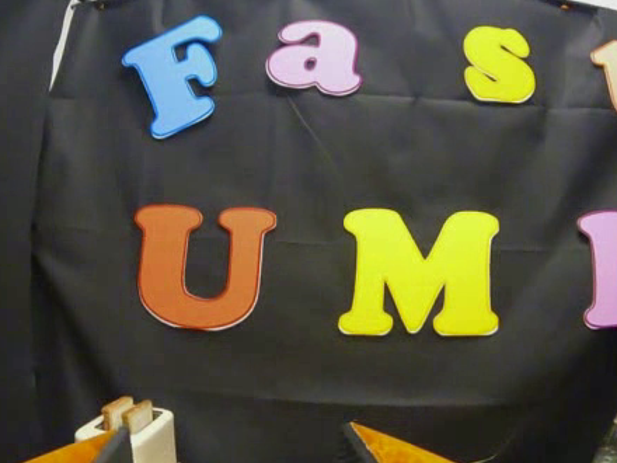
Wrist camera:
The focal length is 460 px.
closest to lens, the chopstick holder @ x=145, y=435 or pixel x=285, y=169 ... the chopstick holder @ x=145, y=435
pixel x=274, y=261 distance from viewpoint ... 92.9 centimetres
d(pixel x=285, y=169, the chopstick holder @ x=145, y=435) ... 67.0 centimetres
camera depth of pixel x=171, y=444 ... 72.4 centimetres
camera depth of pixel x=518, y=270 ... 89.0 centimetres
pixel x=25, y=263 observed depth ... 87.1 centimetres
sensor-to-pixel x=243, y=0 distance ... 103.5 centimetres
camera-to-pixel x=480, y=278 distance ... 89.6 centimetres
